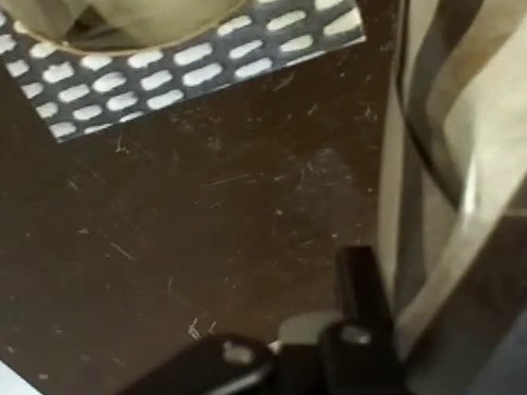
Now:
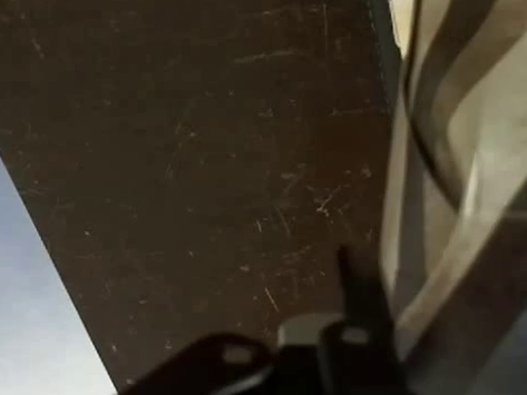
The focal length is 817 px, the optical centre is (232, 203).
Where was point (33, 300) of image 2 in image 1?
out of view
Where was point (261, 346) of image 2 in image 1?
on the gripper
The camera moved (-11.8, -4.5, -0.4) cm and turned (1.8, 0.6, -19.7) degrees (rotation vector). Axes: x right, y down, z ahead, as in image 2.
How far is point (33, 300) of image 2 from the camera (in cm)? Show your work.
Match in image 1: out of view, so can't triangulate
Depth by eye: about 100.7 cm
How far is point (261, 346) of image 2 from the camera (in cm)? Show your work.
Match in image 1: it moves with the camera, so can't triangulate
Depth by eye: about 12.3 cm
